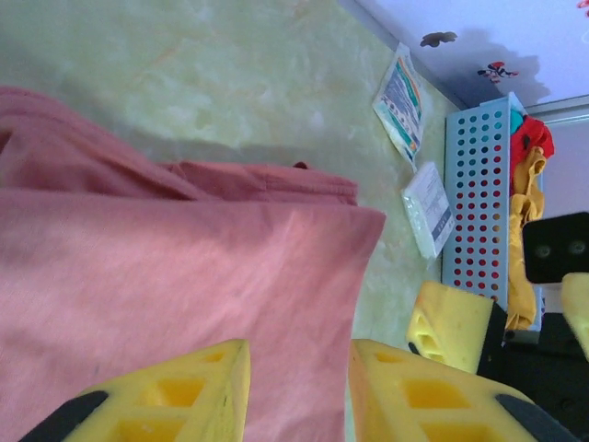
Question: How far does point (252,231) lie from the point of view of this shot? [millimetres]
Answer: 187 mm

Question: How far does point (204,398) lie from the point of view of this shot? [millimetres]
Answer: 63 mm

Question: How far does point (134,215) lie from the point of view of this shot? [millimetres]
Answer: 131 mm

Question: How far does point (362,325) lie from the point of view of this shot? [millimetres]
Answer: 350 mm

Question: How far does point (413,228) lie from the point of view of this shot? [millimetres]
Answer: 425 mm

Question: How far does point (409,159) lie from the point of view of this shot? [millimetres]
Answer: 394 mm

